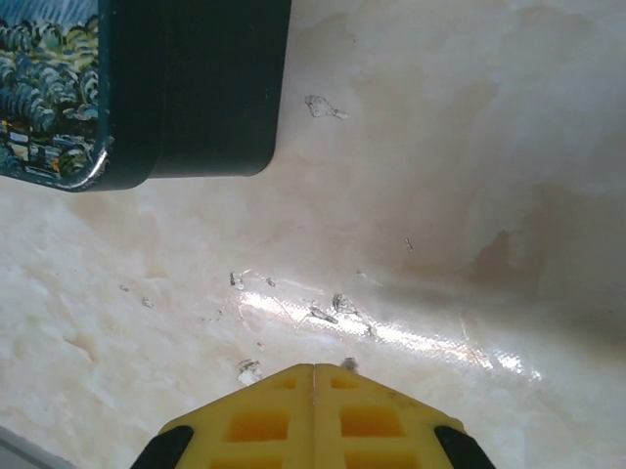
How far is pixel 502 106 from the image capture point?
113 mm

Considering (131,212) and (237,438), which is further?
(131,212)

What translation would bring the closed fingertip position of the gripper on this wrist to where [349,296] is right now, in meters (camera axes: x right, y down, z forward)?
(0.013, -0.014, 0.049)

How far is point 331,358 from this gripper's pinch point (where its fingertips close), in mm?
58

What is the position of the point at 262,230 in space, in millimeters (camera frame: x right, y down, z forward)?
(-20, -3, 153)

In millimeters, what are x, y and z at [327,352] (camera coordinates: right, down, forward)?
(6, 44, 150)

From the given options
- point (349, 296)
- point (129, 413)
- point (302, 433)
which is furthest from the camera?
point (129, 413)

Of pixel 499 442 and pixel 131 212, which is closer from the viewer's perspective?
pixel 499 442

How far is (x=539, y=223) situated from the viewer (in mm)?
114

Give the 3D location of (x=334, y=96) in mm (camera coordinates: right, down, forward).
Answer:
(7, -49, 133)

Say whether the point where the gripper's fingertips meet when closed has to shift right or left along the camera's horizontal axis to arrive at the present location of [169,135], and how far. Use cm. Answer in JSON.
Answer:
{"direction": "left", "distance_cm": 3.6}

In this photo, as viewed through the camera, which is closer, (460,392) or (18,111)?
(18,111)

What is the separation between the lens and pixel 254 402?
72 millimetres

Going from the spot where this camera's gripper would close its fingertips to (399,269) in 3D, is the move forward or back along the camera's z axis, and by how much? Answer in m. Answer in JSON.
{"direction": "forward", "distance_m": 0.040}

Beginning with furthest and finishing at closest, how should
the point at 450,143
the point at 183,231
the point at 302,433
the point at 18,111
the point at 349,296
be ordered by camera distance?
1. the point at 183,231
2. the point at 349,296
3. the point at 450,143
4. the point at 18,111
5. the point at 302,433

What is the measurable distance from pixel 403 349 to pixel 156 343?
4.72 inches

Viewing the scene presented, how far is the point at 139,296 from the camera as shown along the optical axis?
0.187 meters

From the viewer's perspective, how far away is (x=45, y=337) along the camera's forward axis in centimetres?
22.4

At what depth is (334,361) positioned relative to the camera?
0.150m

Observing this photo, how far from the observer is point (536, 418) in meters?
0.123

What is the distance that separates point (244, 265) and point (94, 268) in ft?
0.304

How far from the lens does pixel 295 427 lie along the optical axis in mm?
64

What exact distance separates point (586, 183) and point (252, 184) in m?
0.110

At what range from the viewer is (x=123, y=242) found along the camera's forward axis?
185 mm

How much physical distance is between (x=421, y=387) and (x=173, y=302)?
0.114 m

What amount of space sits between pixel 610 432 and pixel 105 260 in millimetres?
215

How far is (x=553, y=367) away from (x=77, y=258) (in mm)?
217
